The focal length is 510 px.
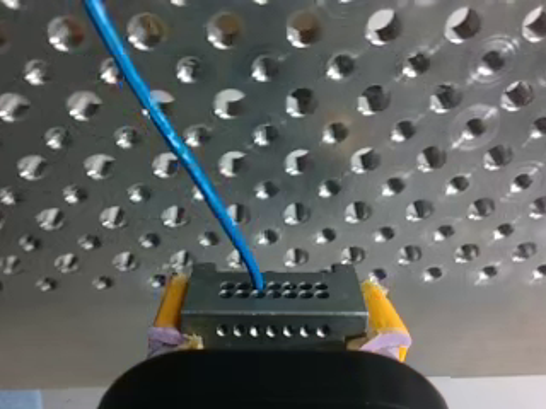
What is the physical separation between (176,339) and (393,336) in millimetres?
47

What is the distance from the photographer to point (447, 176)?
0.531 feet

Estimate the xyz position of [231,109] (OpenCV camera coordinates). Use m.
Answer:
(-0.012, -0.027, 0.146)

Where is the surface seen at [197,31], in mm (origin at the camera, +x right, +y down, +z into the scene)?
(-19, -44, 132)

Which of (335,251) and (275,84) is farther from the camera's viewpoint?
(335,251)

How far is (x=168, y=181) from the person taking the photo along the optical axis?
160mm

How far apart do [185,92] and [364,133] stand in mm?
53

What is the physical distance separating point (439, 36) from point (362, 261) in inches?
3.20

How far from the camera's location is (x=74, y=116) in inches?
5.73

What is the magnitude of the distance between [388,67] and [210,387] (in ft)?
0.325

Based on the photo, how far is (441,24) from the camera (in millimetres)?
133

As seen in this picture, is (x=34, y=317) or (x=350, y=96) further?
(x=34, y=317)

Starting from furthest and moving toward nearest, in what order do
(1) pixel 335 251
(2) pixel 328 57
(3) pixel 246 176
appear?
1. (1) pixel 335 251
2. (3) pixel 246 176
3. (2) pixel 328 57

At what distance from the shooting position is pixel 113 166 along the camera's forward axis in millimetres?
156

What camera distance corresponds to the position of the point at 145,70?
138 mm

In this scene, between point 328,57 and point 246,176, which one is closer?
point 328,57

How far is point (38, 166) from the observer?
6.20 inches

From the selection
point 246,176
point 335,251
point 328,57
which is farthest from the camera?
point 335,251

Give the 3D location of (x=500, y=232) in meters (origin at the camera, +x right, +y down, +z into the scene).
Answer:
(0.079, 0.010, 0.178)

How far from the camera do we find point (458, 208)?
6.69 inches

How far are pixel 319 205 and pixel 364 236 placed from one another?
0.069 ft

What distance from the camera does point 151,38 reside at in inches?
5.25
